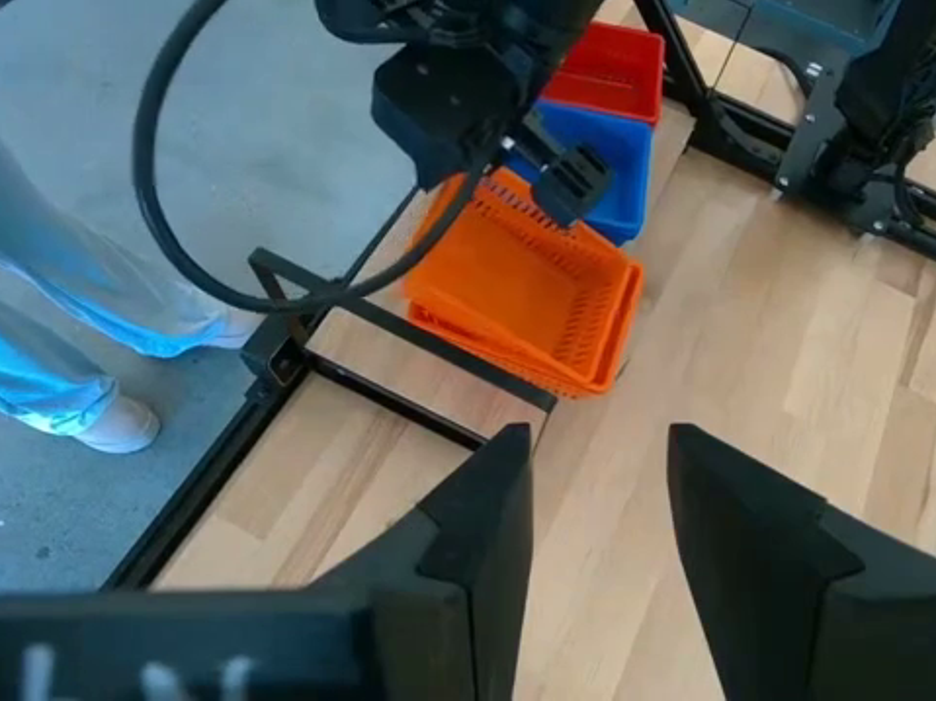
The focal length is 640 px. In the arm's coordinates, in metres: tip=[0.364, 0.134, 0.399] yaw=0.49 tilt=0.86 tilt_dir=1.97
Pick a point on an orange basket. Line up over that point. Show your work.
Orange basket: at (522, 301)
Spot straight below the gripper: (507, 634)
Offset right in the image ≈ 0.000 m
Offset up in the image ≈ 0.239 m
Image right, in the arm's axes = (cos(yaw), sin(yaw)) = (cos(0.49), sin(0.49)) = (0.882, 0.471)
Image up, in the arm's axes = (-sin(yaw), cos(yaw)) = (-0.471, 0.882)
Move = offset right · image right + offset up · image up = 0.000 · (0.882, 0.471) + 0.239 · (-0.471, 0.882) = (-0.113, 0.211) m
Goal = tip + move = (0.364, 0.134) + (-0.113, 0.211) = (0.251, 0.345) m
Distance to move = √((-0.113)² + 0.211²) = 0.239 m
Lined up to begin with (within 0.02 m)? 0.239 ≥ 0.02, so no
